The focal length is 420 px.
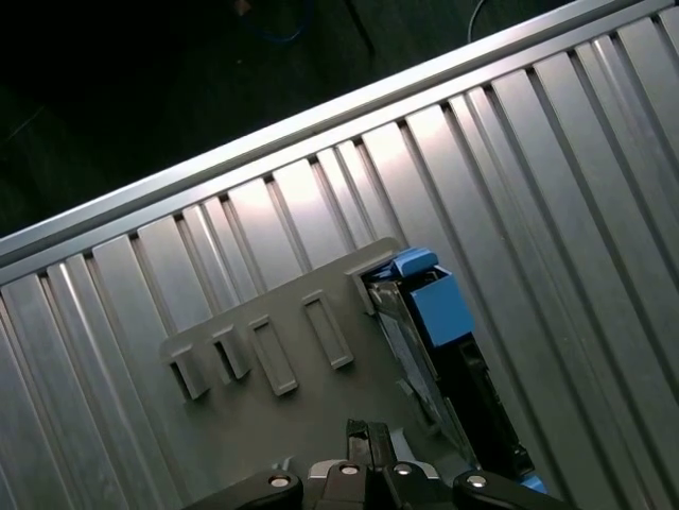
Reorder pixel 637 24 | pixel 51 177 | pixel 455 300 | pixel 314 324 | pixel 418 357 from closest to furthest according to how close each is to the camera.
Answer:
pixel 455 300
pixel 418 357
pixel 314 324
pixel 637 24
pixel 51 177

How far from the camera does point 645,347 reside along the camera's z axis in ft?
1.12

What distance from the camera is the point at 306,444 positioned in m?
0.33

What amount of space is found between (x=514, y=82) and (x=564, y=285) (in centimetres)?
17.5

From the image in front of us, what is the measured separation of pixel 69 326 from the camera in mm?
334

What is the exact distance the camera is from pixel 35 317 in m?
0.33

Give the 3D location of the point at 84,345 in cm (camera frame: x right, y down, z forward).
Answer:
(-20.5, 6.8, 33.3)

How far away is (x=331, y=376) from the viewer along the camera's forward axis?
0.33 metres

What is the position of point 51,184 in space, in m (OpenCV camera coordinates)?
(-0.813, -0.214, 1.170)

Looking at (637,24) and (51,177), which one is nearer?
(637,24)

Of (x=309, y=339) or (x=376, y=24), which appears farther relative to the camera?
(x=376, y=24)

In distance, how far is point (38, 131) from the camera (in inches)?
46.45

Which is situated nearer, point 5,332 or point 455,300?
point 455,300

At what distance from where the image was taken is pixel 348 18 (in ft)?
3.96

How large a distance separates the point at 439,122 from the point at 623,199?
0.544ft

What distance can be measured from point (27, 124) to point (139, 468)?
125.0 centimetres

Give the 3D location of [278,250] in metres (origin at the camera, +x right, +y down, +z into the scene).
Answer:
(-0.050, -0.008, 0.340)

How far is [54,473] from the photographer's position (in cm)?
32.7

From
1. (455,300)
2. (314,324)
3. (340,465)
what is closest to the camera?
(340,465)

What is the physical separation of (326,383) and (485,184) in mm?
207

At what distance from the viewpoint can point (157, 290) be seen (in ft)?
1.11

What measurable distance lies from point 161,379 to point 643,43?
19.23 inches

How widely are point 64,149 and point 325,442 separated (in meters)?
1.23
